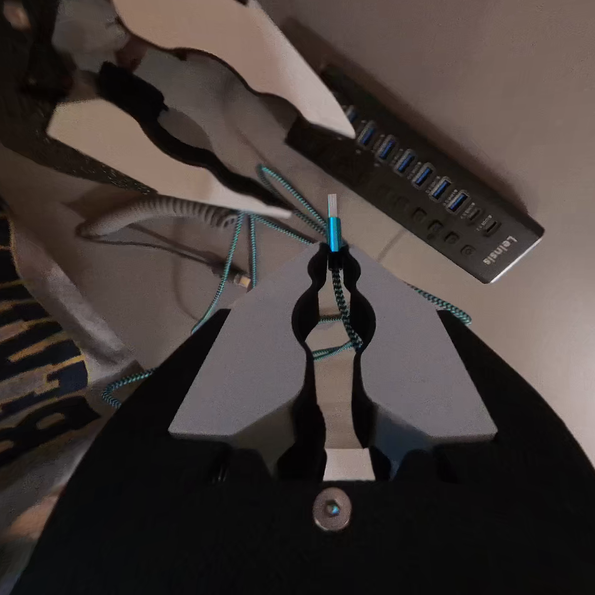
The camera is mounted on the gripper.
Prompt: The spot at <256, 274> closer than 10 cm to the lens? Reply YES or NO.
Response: NO

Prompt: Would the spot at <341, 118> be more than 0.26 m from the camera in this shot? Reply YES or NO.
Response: NO

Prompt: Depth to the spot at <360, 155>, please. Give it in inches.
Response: 7.6 in

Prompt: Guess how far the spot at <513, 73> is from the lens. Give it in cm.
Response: 16.8 cm

